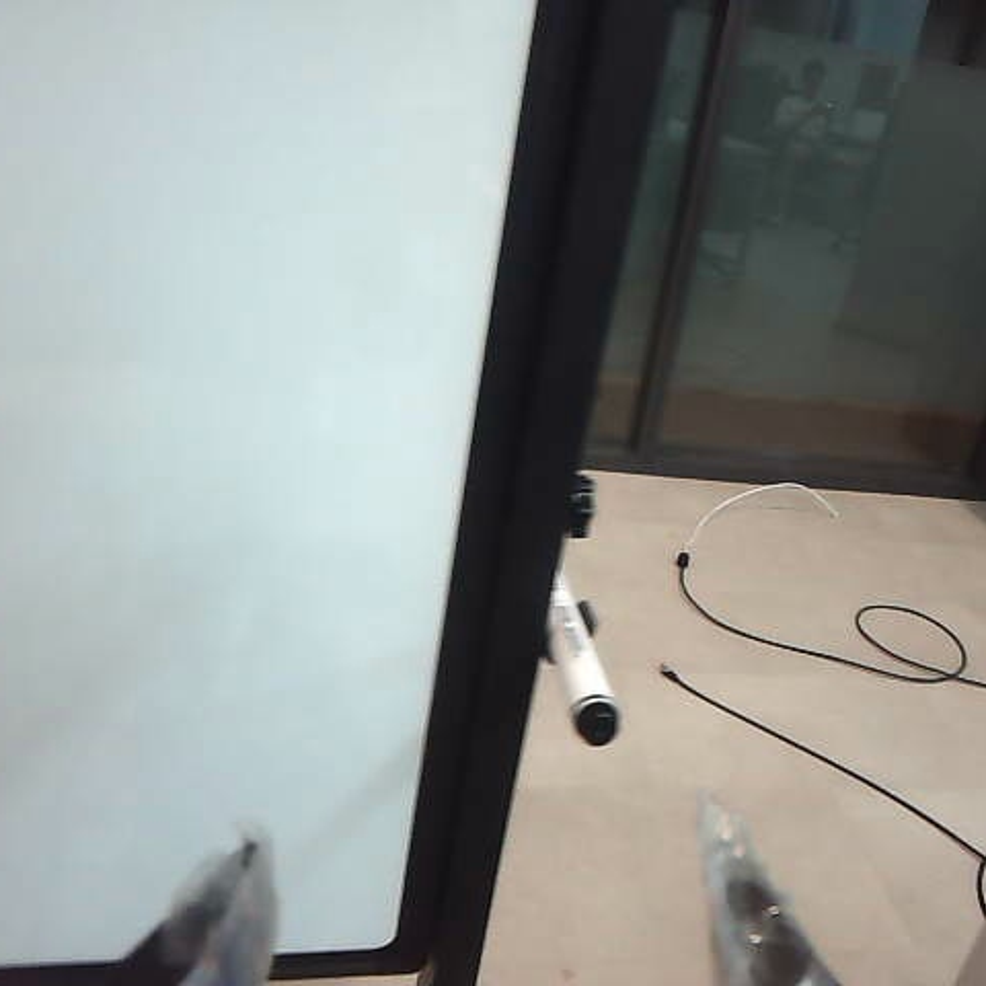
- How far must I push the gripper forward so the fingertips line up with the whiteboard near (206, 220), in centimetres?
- 20.3 cm
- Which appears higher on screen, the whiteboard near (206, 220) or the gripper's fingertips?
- the whiteboard near (206, 220)
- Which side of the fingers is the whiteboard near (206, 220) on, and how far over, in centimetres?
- left 10.1 cm
